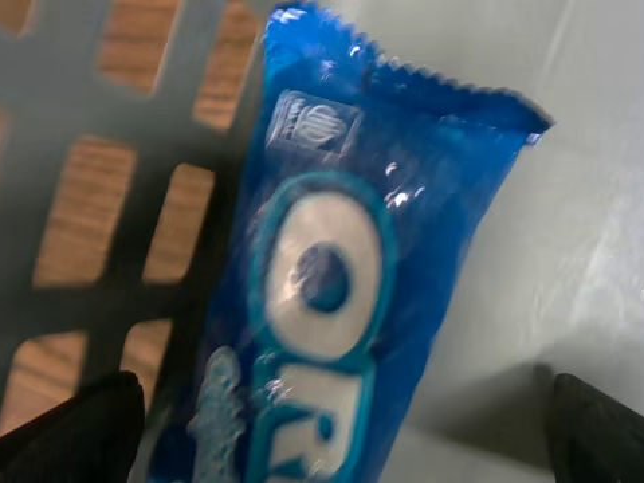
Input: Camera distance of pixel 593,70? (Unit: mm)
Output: 92mm
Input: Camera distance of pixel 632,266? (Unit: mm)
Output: 90mm
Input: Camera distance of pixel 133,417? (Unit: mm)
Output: 94mm
